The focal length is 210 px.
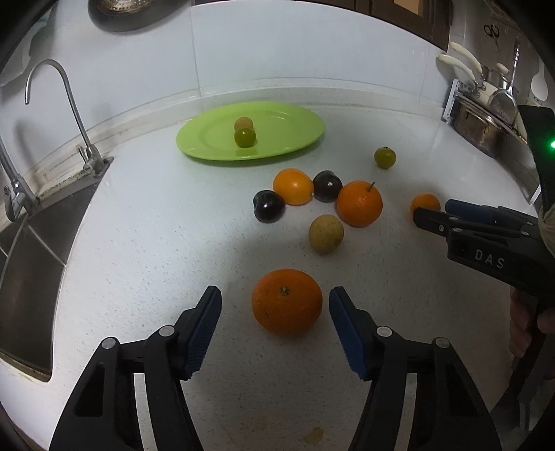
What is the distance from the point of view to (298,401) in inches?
3.95

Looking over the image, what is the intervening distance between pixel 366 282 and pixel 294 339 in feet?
0.226

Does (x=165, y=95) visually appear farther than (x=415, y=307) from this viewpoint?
Yes

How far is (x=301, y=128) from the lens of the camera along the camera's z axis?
287 mm

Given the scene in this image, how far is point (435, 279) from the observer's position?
147 mm

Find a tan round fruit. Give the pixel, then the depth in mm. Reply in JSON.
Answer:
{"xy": [326, 233], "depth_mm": 152}

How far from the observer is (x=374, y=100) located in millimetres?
408

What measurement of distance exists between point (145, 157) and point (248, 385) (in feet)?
1.100

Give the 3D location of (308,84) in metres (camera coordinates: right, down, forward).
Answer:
(0.070, -0.320, 0.369)

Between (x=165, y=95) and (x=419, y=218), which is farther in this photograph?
(x=165, y=95)

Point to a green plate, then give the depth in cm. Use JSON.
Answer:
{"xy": [284, 138], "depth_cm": 27.4}

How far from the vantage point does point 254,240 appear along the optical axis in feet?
0.574

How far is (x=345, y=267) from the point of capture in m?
0.158

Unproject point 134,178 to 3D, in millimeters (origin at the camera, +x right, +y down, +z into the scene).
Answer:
(-195, -78, 242)

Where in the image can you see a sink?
(24, 263)

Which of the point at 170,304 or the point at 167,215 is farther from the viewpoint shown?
the point at 167,215

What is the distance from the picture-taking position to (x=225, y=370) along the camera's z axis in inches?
4.44

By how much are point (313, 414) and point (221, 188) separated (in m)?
0.215

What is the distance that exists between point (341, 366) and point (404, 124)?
498 millimetres

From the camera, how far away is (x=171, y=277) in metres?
0.154
